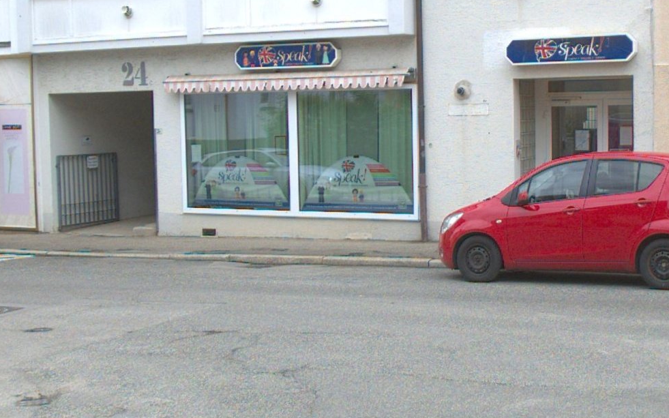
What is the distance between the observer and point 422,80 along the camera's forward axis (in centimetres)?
1798

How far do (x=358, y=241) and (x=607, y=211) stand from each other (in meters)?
6.40

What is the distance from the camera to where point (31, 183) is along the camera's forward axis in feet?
72.8

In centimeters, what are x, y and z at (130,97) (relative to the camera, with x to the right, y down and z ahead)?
(-437, -228, 2397)

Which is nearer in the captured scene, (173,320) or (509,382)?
(509,382)

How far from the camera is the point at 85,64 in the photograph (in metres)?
21.4

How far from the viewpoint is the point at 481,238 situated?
13.9 metres

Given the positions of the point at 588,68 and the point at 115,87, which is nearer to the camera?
the point at 588,68

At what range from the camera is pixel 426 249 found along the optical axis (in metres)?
17.3

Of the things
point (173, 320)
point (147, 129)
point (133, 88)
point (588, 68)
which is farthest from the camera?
point (147, 129)

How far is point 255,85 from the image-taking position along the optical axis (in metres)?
19.3

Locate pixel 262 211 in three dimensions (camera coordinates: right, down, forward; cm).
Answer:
(-128, 3, 1972)

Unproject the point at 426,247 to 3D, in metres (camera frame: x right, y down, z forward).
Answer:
(1.47, 0.59, 17.53)

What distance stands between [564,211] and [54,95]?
477 inches

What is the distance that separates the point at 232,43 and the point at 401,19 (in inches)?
130

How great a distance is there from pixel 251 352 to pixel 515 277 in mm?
5580

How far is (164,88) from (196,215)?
7.61 feet

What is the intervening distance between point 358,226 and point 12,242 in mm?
7001

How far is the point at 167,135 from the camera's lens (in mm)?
20550

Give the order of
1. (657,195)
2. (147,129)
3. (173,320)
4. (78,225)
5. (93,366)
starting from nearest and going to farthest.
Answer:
(93,366)
(173,320)
(657,195)
(78,225)
(147,129)

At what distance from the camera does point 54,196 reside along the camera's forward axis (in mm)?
22064

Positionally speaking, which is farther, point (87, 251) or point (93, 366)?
point (87, 251)

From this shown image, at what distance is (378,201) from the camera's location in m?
18.7
